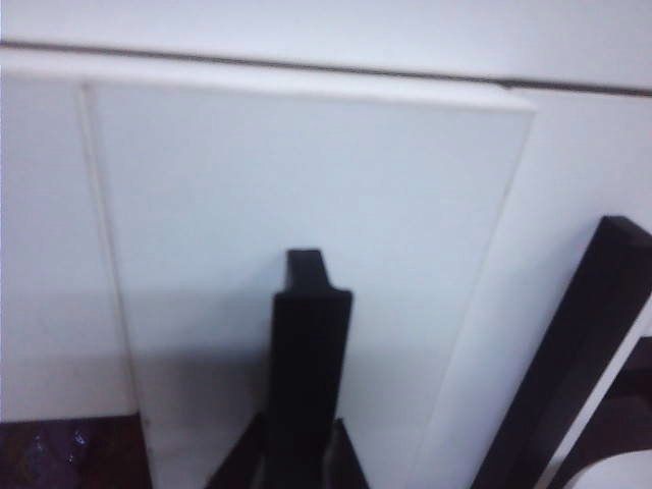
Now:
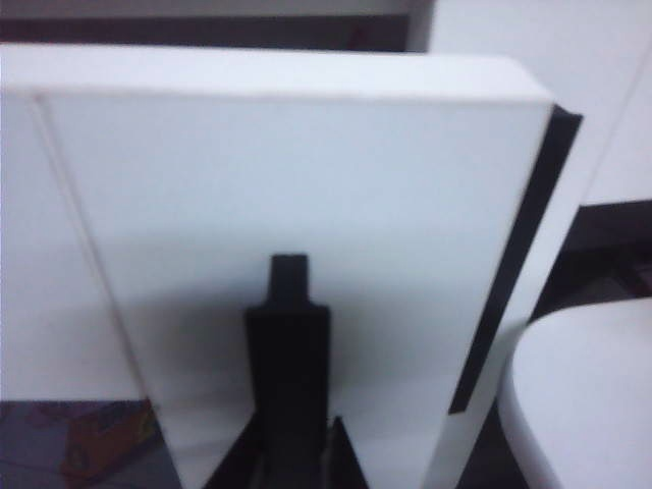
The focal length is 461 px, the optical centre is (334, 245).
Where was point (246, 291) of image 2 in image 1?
moved
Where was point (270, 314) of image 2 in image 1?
on the gripper
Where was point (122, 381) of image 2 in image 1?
moved
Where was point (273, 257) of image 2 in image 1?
moved
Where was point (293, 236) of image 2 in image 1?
moved
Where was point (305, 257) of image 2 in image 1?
moved
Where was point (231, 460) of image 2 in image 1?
on the gripper
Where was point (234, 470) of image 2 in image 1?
on the gripper
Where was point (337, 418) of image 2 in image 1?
on the gripper
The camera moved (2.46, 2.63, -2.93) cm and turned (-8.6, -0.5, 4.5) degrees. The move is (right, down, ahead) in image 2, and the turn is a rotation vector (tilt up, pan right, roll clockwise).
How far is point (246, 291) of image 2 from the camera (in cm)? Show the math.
Same point in image 1: it moved, so can't triangulate
Depth by eye ≈ 6.9 cm
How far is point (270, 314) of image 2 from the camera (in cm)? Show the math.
Same point in image 1: it moves with the camera, so can't triangulate
Depth by eye ≈ 6.0 cm
